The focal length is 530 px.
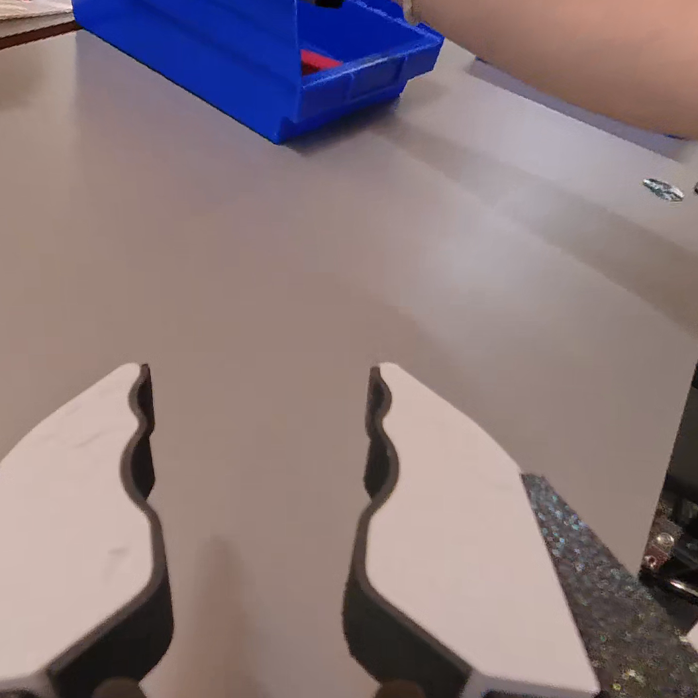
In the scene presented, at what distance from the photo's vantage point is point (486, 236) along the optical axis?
42.6 centimetres

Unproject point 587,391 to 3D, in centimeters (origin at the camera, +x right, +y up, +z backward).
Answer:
(13.3, -2.8, -33.5)

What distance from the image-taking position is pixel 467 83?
63.1 cm

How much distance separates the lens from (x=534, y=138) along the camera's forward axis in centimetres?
57.0

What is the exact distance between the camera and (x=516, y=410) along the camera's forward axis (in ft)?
1.010

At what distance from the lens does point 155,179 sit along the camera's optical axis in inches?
14.70

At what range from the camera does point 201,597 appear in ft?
0.624

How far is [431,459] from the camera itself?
0.311 ft

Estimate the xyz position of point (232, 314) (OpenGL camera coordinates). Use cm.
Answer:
(-6.9, 1.8, -30.2)

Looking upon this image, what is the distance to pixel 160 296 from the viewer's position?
0.970 ft

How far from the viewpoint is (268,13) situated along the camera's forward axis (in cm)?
38.3

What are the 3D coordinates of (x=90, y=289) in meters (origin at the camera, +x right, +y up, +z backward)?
(-0.147, 0.033, -0.286)

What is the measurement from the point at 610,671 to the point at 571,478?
9.31 inches
